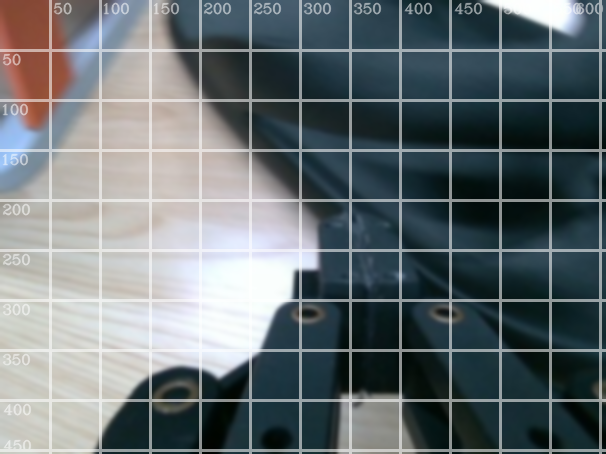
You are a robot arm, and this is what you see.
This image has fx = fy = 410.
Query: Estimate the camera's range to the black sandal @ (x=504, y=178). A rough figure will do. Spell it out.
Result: Thirteen centimetres
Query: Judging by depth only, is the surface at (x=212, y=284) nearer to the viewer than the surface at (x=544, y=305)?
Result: No
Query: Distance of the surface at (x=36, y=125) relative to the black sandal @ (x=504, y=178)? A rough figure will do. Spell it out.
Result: Twenty-two centimetres
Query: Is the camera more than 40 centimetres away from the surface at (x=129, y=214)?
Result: No
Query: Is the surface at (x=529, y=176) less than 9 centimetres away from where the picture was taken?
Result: No
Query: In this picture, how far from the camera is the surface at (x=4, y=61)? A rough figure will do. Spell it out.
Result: Twenty centimetres
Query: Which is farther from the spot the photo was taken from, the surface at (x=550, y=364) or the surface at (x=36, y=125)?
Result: The surface at (x=36, y=125)
